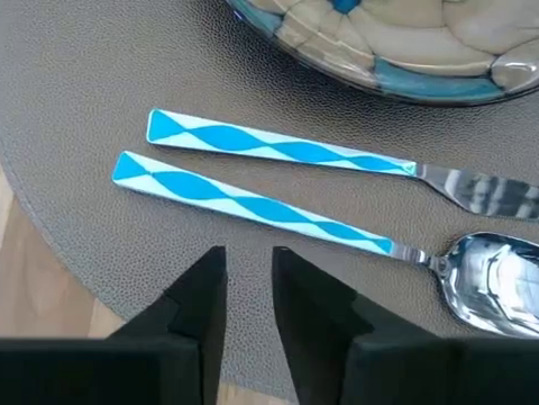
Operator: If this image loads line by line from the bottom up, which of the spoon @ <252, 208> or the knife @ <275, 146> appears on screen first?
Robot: The spoon
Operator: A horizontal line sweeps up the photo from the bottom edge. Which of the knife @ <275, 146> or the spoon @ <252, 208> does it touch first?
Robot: The spoon
